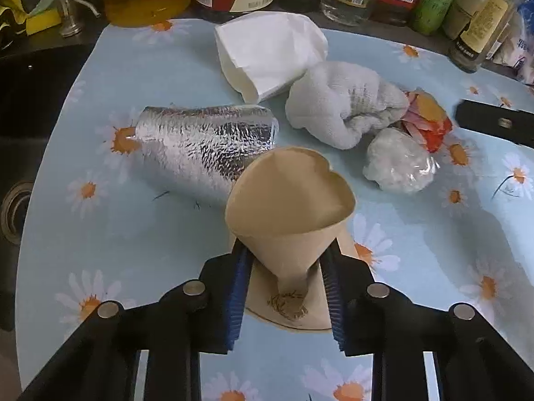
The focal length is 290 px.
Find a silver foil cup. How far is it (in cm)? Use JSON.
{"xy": [194, 152], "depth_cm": 15.6}
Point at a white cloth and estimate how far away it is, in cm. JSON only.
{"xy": [340, 101], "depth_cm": 20.1}
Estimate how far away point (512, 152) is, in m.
0.28
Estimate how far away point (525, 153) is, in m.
0.29
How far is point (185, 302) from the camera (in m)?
0.07
